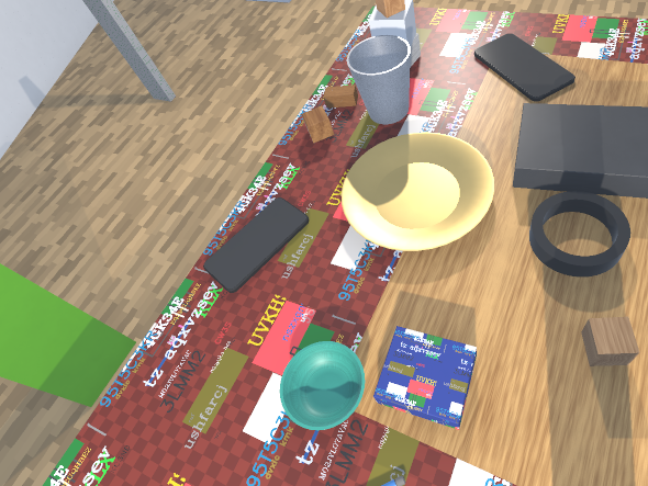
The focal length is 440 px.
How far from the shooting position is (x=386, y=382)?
1.392 ft

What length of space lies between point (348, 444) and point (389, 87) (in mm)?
446

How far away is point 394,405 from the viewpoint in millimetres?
419

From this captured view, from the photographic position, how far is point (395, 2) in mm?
630

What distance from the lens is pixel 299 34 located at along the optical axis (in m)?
2.647

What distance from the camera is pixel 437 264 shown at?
0.509 m

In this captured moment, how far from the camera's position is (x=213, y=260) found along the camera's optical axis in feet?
1.949

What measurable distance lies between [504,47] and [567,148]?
0.261 meters

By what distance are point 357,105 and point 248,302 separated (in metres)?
0.357

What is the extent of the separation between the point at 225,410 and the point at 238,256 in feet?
0.627

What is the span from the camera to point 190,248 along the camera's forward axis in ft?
6.343

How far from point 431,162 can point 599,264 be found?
24.9cm

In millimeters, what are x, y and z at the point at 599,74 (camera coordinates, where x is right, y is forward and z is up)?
(398, 603, 246)

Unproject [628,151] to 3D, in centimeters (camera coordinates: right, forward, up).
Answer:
(35.2, 47.7, 10.6)

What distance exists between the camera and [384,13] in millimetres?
641

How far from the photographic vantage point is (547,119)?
53.6 cm

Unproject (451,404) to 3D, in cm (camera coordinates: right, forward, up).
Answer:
(11.7, 39.6, -14.8)
